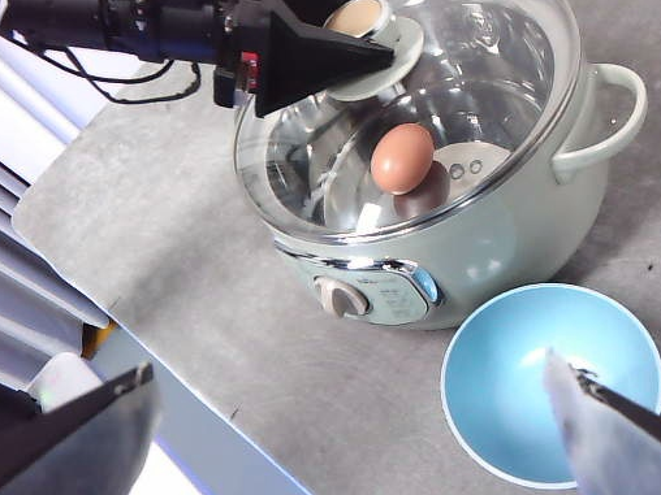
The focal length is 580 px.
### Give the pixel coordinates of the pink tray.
Can't see any pink tray

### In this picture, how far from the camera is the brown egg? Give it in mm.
Approximately 427 mm

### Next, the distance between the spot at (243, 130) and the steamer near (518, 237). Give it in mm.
Approximately 227 mm

